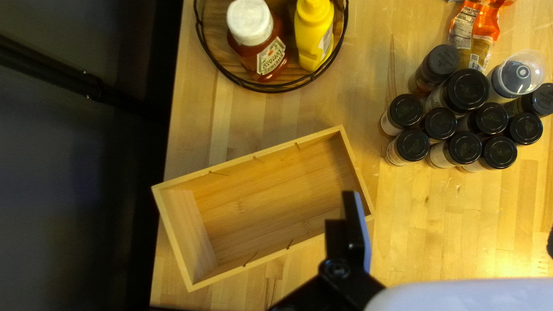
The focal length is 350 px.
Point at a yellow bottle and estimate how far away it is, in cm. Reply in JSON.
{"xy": [312, 32], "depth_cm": 44.0}
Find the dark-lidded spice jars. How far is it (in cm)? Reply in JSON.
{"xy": [465, 90], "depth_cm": 44.8}
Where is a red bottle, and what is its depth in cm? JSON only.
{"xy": [276, 35], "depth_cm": 47.3}
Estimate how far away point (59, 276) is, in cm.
57.0
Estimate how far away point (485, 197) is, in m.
0.569
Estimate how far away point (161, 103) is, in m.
0.817
